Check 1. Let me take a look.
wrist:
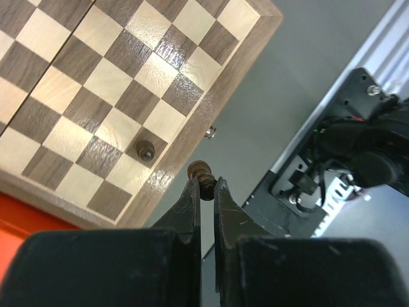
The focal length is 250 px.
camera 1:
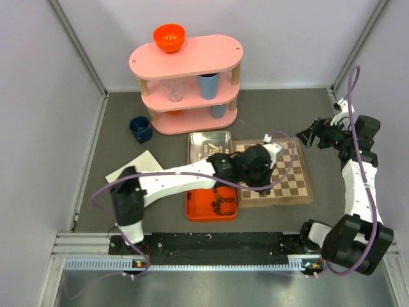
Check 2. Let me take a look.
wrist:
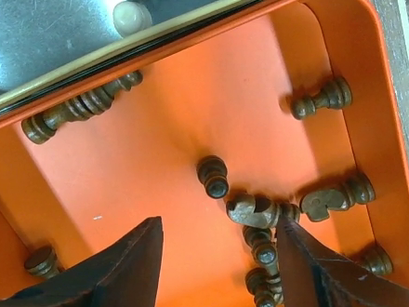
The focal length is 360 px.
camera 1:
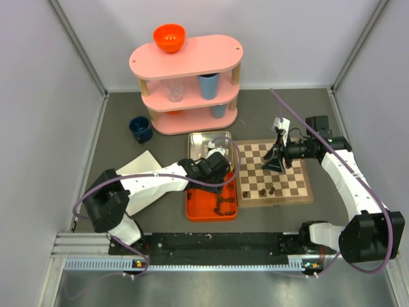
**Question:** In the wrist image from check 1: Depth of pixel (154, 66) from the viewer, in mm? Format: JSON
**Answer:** {"answer_mm": 227}

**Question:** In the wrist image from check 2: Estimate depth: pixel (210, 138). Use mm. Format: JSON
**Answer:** {"answer_mm": 186}

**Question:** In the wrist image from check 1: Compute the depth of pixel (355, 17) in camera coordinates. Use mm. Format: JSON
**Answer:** {"answer_mm": 308}

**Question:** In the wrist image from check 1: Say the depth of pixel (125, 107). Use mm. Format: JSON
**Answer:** {"answer_mm": 226}

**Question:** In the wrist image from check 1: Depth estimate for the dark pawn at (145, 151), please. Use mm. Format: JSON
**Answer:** {"answer_mm": 202}

